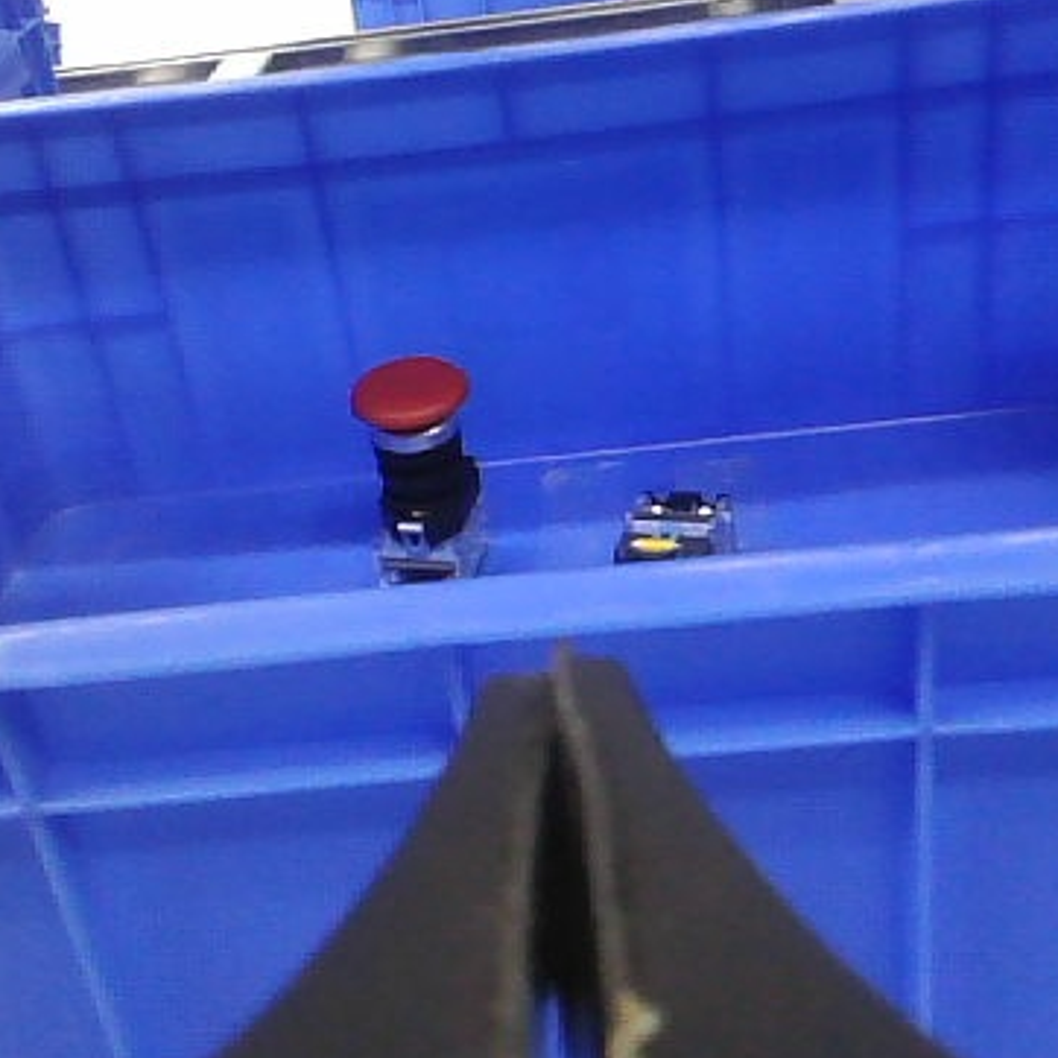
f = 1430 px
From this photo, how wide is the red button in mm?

36 mm.

